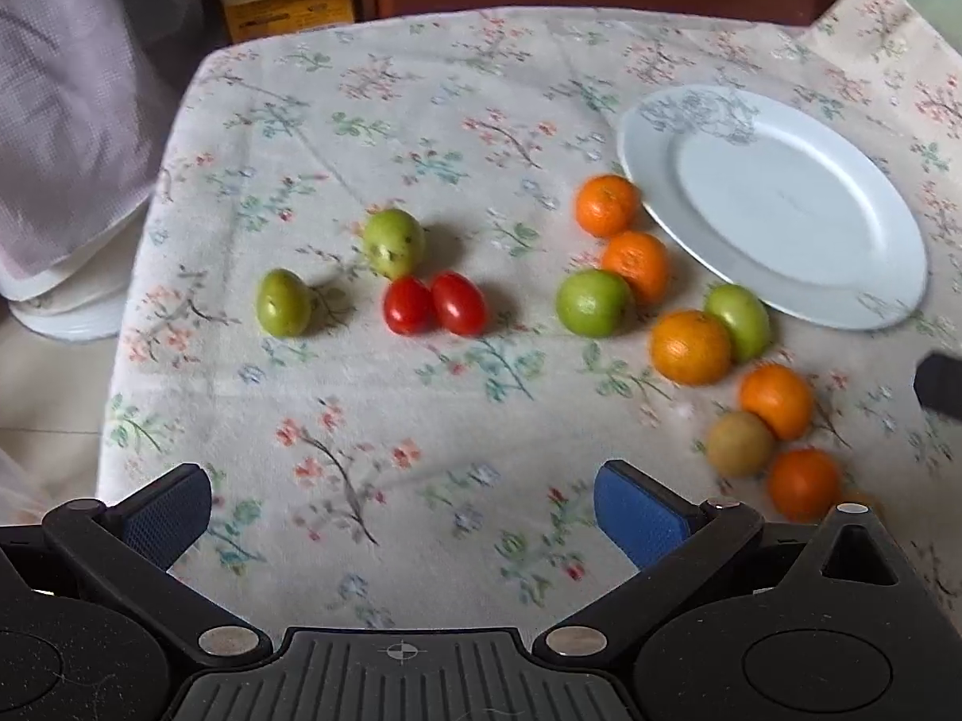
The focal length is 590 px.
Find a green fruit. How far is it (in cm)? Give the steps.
Location: (594, 298)
Edge pixels: (576, 332), (606, 271)
Size in the image = sqrt((606 - 576)^2 + (332 - 271)^2) = 68 px
True size ≈ 2.8 cm
Distance from the camera = focal length * true size / size in the image = 590 * 2.8 / 68 = 24.3 cm
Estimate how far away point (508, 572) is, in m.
0.186
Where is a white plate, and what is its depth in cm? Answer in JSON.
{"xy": [770, 198], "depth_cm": 28.9}
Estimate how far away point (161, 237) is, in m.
0.289
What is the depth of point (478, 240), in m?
0.282
